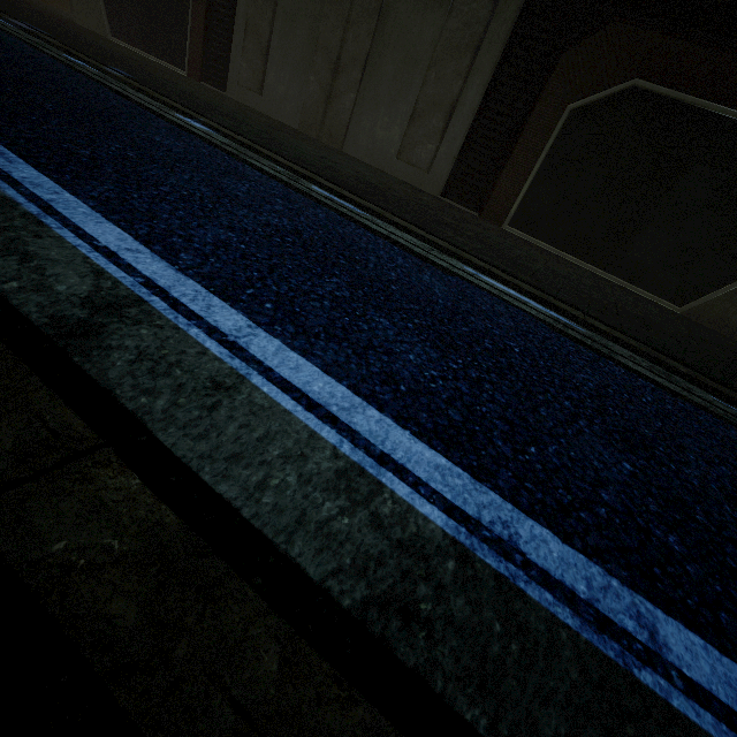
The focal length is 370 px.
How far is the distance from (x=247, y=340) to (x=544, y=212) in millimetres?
8793

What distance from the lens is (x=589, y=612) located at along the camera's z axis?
113cm

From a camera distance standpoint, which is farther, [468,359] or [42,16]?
[42,16]

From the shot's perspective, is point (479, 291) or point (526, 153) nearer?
point (479, 291)

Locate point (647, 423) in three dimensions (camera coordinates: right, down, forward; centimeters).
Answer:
(189, 37, 250)

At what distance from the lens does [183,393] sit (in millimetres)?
1273

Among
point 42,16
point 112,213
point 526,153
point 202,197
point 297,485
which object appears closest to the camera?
point 297,485

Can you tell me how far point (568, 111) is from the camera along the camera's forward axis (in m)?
7.53

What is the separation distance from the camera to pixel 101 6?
12.8 m

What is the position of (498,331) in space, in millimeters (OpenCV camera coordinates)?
(1029, -297, 2926)

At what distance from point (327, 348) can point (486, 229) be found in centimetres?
684

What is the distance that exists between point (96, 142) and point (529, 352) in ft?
13.1

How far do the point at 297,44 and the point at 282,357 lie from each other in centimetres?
1201

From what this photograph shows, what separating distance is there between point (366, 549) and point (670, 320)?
25.1 feet

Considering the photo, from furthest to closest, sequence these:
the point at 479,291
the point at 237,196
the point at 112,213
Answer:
the point at 479,291
the point at 237,196
the point at 112,213

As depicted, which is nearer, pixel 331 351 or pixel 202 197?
pixel 331 351

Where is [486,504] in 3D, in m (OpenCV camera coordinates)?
(0.43, 0.50, 1.35)

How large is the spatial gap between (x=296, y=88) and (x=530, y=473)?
40.3ft

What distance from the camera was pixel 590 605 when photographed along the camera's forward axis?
116 centimetres

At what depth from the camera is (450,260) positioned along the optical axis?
4.33 meters

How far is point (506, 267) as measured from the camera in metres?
4.94

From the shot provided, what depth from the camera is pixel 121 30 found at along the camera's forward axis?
12.8 m

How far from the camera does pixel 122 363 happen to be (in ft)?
4.26
